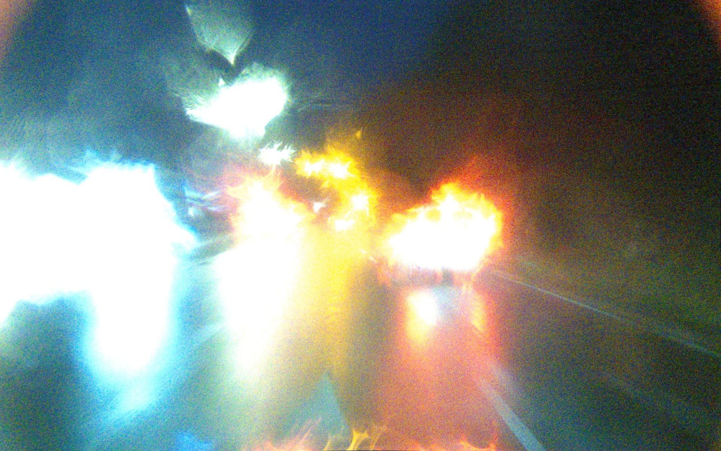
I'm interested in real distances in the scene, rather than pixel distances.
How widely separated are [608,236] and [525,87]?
14.1 metres

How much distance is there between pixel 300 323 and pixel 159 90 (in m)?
14.6

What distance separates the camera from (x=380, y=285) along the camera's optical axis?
14.3 meters

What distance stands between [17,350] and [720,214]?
12.8 metres

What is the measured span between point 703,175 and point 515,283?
5.78 meters

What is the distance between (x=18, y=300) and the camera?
11.5 m

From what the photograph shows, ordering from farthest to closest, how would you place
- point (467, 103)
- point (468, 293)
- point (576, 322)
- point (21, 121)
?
point (21, 121) > point (467, 103) > point (468, 293) > point (576, 322)

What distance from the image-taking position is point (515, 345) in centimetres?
758

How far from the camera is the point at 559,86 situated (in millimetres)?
26492

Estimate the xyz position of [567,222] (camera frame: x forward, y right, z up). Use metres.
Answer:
(15.97, 5.30, -0.02)

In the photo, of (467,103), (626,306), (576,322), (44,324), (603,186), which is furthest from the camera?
(467,103)

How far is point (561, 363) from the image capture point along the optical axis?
6.64 metres

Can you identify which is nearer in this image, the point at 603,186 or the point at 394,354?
the point at 394,354

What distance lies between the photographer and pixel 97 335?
8.15 meters

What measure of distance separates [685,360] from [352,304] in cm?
562

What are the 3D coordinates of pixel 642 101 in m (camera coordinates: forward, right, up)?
(20.56, 9.37, 3.90)

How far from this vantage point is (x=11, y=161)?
183 feet

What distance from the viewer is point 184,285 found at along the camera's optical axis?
21.4m

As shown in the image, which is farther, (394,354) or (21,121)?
(21,121)

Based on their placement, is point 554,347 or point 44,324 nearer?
point 554,347

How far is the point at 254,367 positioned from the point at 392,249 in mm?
8159

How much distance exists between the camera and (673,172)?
1700cm

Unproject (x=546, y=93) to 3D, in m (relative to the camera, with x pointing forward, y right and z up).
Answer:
(25.98, 7.73, 5.26)
